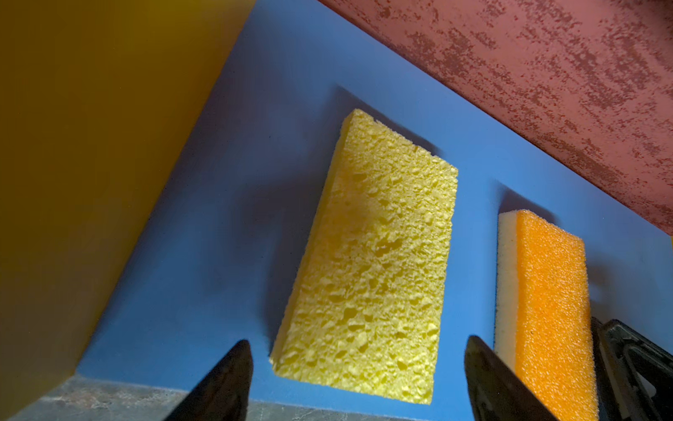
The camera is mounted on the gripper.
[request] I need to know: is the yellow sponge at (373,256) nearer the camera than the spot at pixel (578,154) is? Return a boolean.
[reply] true
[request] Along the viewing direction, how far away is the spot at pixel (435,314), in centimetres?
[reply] 14.3 cm.
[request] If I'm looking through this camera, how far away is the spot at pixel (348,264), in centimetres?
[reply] I'd say 13.1 cm.
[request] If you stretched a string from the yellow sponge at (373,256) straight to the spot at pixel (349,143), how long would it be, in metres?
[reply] Somewhere around 0.054 m.
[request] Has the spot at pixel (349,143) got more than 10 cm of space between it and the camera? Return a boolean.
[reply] true
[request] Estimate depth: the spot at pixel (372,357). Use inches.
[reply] Around 5.0 in.
